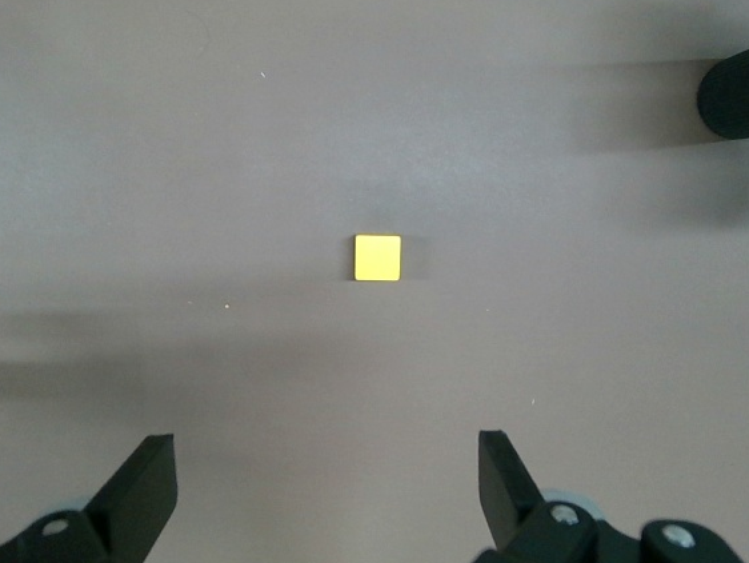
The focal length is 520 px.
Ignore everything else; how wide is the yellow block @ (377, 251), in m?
~0.050 meters.
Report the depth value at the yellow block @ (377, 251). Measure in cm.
~56.5 centimeters.
